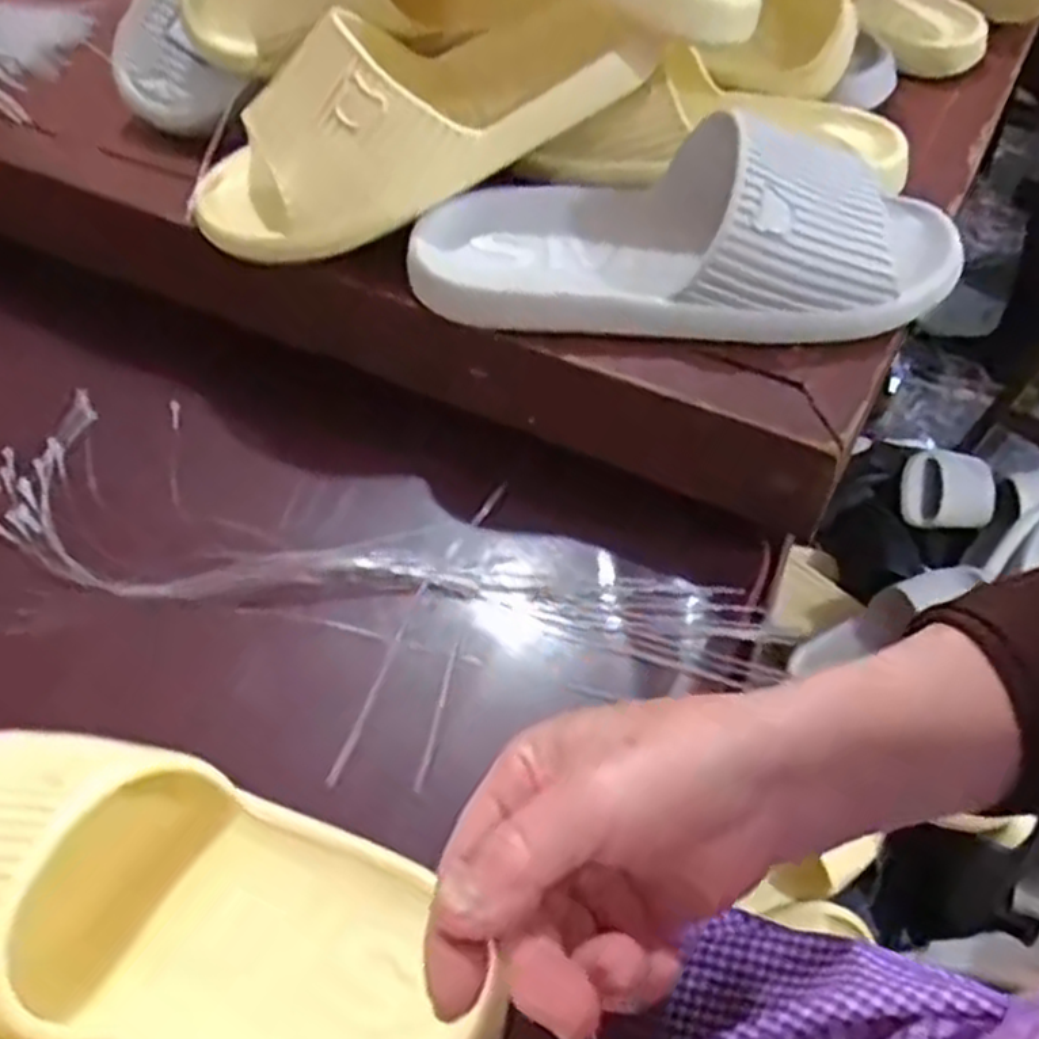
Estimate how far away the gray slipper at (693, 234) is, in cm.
48.4
